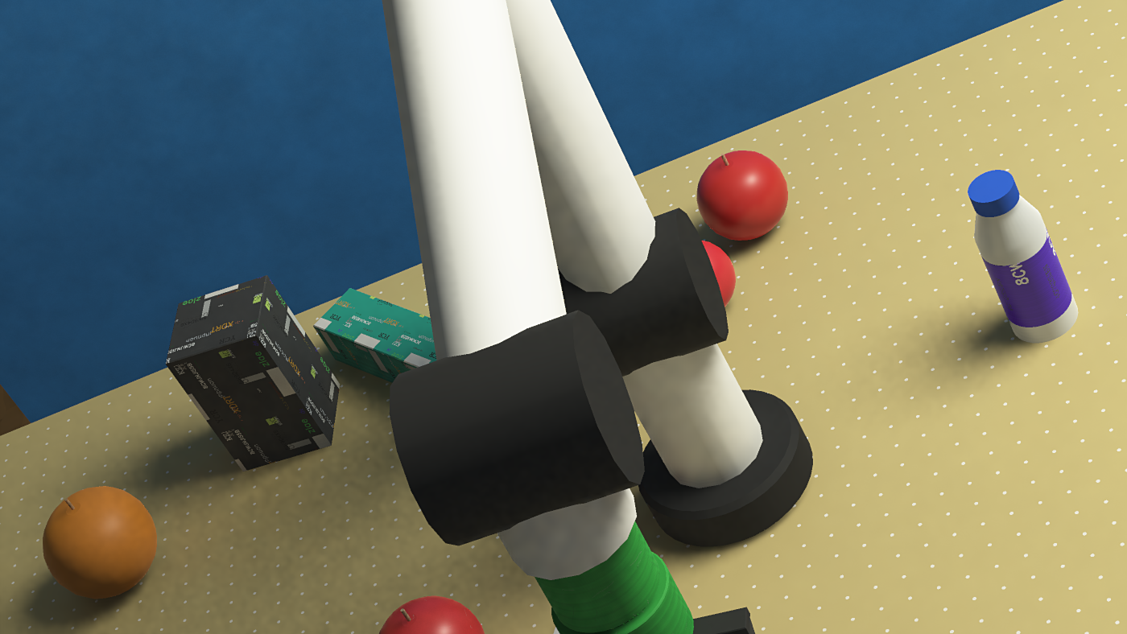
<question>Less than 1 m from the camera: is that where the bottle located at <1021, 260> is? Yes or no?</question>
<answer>no</answer>
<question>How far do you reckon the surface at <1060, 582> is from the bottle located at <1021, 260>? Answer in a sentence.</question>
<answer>The direct distance between the surface at <1060, 582> and the bottle located at <1021, 260> works out to 0.22 m.</answer>
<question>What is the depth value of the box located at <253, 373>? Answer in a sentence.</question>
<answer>The image puts the box located at <253, 373> at a depth of 1.85 m.</answer>
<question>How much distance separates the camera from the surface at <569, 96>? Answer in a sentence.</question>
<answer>The depth of the surface at <569, 96> is 1.49 m.</answer>
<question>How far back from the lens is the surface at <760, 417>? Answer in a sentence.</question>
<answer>Seen from the camera, the surface at <760, 417> lies at a depth of 1.68 m.</answer>
